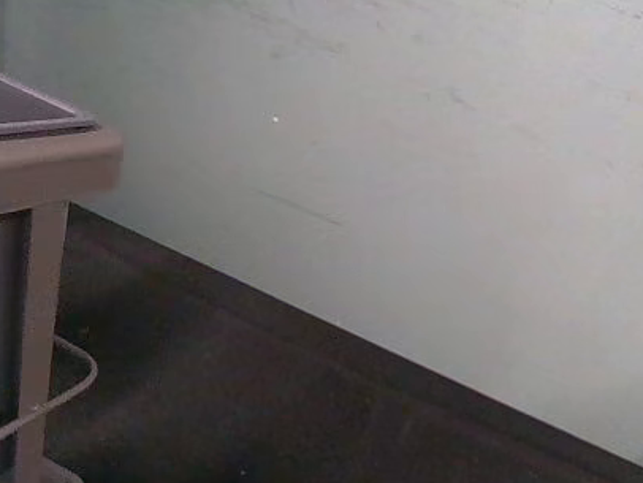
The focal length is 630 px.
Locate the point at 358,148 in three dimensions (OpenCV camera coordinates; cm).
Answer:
(4.3, -10.4, 70.8)

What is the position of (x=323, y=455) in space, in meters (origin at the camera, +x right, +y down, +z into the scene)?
(0.001, 0.109, 0.313)

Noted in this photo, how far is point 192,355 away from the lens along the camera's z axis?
1.176ft

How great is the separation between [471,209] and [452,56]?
6.34 inches

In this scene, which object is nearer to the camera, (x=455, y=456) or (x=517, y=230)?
(x=455, y=456)

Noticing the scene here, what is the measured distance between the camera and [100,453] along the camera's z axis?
0.283 m

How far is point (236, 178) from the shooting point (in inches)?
30.72

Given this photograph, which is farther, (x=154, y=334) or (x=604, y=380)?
(x=604, y=380)

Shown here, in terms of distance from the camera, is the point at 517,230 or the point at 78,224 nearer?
the point at 78,224

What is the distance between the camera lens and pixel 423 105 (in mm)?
668

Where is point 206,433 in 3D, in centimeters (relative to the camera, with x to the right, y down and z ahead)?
(-5.7, 9.5, 30.9)

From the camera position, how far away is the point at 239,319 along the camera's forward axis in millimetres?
402

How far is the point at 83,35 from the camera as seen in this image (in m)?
0.807

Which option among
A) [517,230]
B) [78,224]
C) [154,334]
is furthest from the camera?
[517,230]

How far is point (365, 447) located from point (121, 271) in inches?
7.75

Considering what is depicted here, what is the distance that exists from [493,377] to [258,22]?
0.487 m

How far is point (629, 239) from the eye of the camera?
620mm

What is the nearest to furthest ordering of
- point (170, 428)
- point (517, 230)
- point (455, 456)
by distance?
point (170, 428)
point (455, 456)
point (517, 230)

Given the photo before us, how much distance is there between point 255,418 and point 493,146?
0.434 meters

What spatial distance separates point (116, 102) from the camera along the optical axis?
81.6 centimetres

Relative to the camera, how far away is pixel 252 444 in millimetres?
309

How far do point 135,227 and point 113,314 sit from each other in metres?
0.510

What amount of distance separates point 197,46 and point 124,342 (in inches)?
19.24
